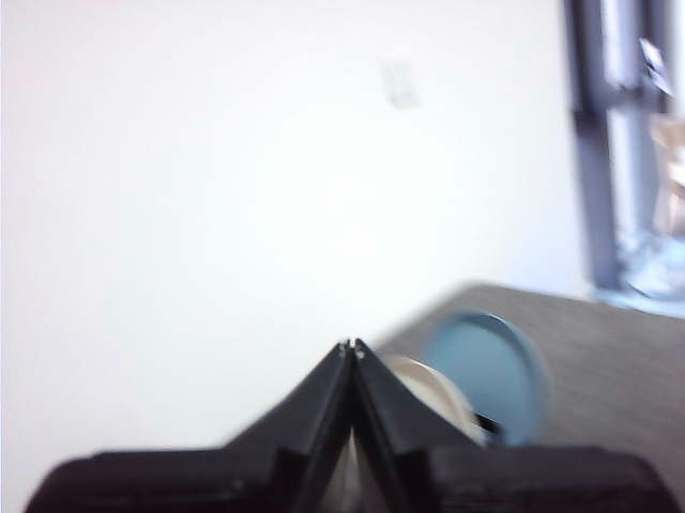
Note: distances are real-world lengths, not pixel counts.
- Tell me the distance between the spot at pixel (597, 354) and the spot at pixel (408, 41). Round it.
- 72 centimeters
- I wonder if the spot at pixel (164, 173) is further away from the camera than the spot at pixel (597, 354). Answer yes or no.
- no
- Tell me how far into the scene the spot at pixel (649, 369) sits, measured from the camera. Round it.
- 80 centimeters
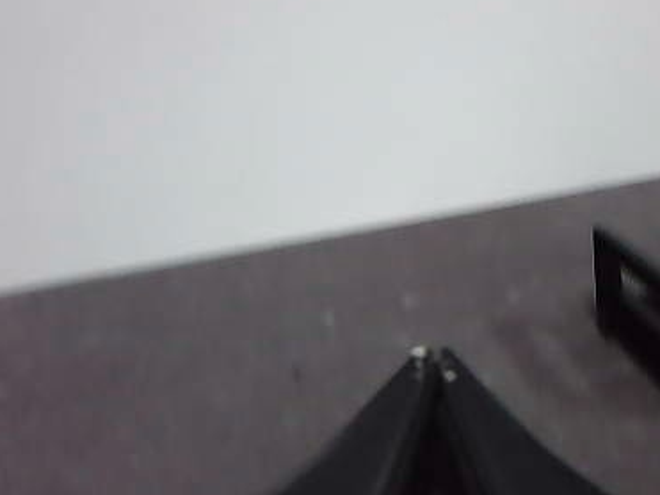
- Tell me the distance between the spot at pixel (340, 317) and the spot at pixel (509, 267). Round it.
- 15 centimeters
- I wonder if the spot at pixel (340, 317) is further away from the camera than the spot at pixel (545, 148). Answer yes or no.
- no
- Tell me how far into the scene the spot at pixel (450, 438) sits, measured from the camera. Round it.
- 10 centimeters
